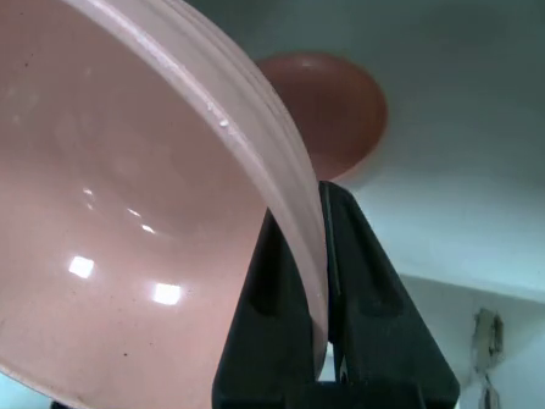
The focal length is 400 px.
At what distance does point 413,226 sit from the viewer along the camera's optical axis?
0.298m

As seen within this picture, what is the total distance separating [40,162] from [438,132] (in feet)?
1.034

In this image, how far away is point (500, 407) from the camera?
0.349 metres

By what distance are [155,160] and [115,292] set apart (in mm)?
56

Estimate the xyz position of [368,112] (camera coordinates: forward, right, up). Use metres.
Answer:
(0.339, 0.082, 0.078)

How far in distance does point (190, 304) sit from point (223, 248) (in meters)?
0.027

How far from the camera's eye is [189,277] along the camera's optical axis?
6.00 inches

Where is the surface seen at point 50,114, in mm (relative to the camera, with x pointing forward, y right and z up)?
(138, -76, 31)

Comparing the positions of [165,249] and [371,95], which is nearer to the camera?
[165,249]

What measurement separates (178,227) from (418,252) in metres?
0.195

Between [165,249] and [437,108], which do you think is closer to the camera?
[165,249]

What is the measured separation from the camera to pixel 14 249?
149 mm

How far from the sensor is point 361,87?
348mm

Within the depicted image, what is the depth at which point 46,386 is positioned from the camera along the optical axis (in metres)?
0.143

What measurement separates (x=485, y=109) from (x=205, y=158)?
0.327 metres

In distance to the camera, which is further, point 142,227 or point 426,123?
point 426,123

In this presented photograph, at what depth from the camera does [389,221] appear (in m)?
0.304

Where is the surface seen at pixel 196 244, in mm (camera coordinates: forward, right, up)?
(150, -28, -15)

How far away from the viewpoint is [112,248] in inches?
6.24

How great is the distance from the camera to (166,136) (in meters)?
0.135

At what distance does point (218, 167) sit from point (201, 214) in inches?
0.82
